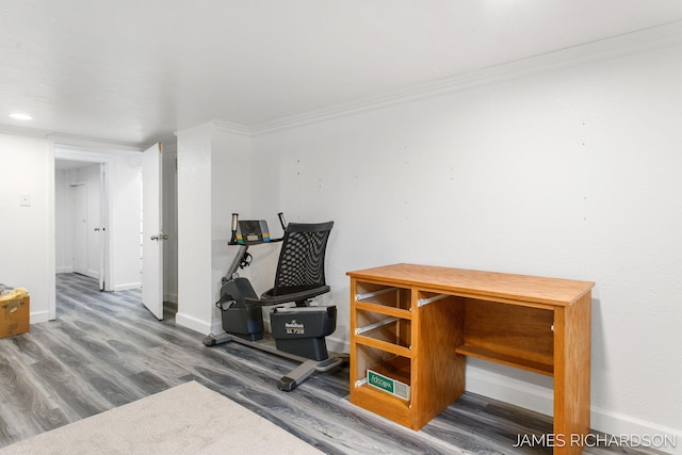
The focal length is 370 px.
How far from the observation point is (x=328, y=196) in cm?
326

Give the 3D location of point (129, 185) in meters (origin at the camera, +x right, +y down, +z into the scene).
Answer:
(-3.34, -0.66, 5.89)

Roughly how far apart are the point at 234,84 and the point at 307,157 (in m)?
0.99

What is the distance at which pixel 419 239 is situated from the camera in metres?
2.70

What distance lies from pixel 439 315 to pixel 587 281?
805 millimetres

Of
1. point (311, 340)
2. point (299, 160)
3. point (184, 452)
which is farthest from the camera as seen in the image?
point (299, 160)

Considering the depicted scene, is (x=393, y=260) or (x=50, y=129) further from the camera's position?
(x=50, y=129)

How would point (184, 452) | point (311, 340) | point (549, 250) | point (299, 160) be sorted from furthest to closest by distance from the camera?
point (299, 160)
point (311, 340)
point (549, 250)
point (184, 452)

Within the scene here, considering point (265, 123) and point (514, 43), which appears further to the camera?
point (265, 123)

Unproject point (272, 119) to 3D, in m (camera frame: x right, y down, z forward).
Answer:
(-0.65, -1.02, 3.54)

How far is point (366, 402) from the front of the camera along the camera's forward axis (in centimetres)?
226

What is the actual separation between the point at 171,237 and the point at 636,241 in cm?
498

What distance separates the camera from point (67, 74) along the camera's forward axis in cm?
237

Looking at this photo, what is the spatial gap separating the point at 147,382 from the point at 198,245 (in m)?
1.47

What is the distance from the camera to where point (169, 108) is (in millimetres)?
3148

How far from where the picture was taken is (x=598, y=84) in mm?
2023

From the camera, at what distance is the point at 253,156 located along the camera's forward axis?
3.91m

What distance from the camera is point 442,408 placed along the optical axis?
2.25m

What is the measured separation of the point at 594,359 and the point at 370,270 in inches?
52.9

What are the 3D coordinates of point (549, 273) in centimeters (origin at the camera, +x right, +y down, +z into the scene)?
(122, 27, 218)

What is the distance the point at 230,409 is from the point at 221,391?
279 mm

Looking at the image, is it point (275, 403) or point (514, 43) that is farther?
point (275, 403)

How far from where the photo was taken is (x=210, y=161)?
3596 millimetres
